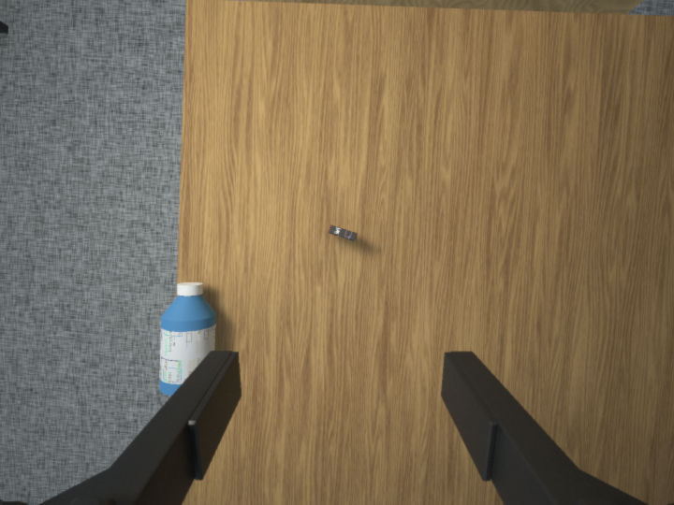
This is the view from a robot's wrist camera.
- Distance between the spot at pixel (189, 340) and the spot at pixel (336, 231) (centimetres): 22.5 centimetres
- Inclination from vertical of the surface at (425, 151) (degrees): 90 deg
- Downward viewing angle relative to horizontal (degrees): 87 deg
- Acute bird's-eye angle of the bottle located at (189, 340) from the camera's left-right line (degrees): 87 deg
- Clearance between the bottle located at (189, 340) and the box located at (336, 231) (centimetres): 18.0 centimetres
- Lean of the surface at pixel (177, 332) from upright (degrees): 87 deg
